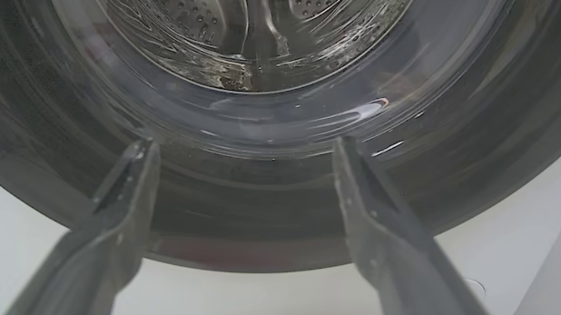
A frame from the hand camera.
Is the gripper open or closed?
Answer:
It is open
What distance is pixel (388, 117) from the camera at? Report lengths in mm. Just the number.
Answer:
360
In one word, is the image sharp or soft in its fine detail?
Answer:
Soft
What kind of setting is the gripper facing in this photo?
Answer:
It is facing the round front of what looks like a white front-loading washing machine.
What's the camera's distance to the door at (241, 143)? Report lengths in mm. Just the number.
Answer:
352
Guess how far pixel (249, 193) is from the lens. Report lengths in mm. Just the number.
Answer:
348
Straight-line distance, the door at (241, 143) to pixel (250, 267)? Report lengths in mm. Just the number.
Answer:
105
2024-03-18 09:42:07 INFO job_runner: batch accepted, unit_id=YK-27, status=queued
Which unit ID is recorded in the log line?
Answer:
YK-27
